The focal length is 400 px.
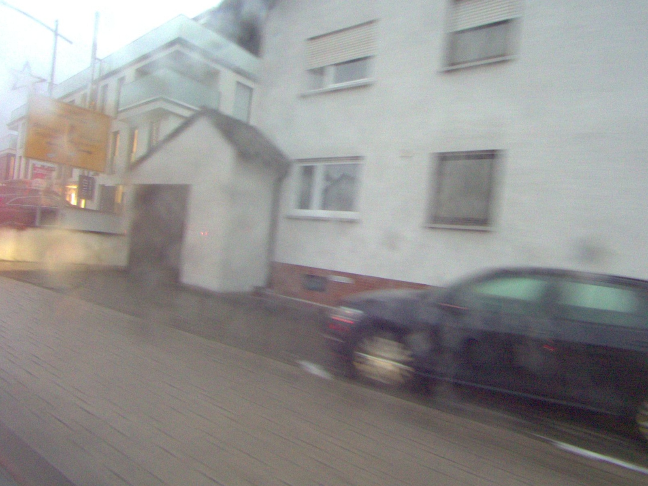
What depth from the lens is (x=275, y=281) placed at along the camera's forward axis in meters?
9.57

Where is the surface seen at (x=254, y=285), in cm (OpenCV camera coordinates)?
(-161, 95, 941)

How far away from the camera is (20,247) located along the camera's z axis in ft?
30.2

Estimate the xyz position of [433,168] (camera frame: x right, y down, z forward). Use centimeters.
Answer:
(204, -134, 739)

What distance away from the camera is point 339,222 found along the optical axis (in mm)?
8587

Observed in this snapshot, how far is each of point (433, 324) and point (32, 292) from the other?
6856 millimetres

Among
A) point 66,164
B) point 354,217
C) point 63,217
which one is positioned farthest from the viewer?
point 63,217

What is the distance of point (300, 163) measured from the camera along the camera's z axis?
952cm

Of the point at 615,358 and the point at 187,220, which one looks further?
the point at 187,220

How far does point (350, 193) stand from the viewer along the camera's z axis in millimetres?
8849

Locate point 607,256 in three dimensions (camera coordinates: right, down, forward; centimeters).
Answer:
(412, 20, 559)

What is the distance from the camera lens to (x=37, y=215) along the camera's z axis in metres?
16.3

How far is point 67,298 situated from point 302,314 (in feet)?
13.5

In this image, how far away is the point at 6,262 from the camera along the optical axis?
8.96 m

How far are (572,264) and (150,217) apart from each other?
31.4 ft

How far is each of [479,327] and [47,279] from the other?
8.57m

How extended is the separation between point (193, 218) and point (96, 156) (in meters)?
3.64

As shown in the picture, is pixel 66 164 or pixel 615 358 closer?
pixel 615 358

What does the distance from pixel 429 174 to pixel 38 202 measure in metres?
16.0

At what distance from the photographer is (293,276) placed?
924 centimetres

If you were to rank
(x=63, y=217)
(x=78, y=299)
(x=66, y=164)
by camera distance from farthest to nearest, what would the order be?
(x=63, y=217)
(x=66, y=164)
(x=78, y=299)

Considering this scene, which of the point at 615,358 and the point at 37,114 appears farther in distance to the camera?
the point at 37,114

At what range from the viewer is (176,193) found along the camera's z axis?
392 inches
